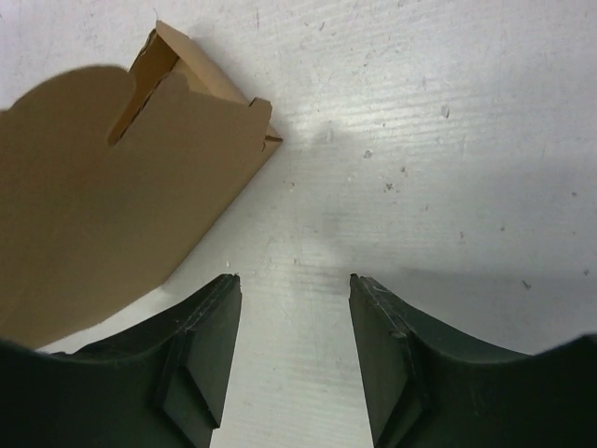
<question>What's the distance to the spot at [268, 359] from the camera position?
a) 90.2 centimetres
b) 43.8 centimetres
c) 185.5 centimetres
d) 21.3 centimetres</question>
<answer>d</answer>
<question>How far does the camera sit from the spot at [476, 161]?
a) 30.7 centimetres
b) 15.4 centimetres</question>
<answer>b</answer>
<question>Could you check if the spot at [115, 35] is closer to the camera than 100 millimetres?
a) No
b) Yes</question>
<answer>a</answer>
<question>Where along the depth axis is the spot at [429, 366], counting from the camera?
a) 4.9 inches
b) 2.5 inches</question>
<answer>b</answer>
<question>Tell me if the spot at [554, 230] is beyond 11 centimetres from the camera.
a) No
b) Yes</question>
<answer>b</answer>
